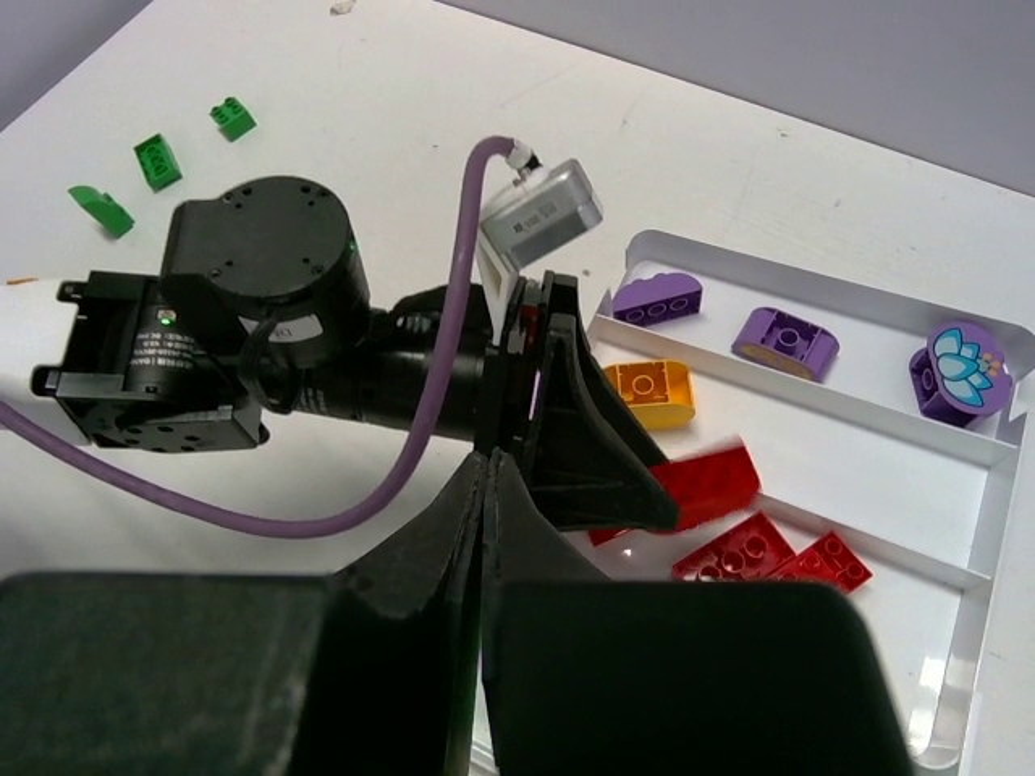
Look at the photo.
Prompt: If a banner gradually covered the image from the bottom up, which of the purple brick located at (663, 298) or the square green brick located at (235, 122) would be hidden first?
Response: the purple brick

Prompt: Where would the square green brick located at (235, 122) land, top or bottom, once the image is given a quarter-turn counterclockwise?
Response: bottom

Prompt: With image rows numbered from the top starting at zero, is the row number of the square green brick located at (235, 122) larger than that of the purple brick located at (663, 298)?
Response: no

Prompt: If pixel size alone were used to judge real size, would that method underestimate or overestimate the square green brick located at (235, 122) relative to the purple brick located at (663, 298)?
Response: underestimate

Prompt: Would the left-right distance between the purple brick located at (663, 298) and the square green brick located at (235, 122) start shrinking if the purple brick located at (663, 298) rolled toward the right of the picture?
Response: no

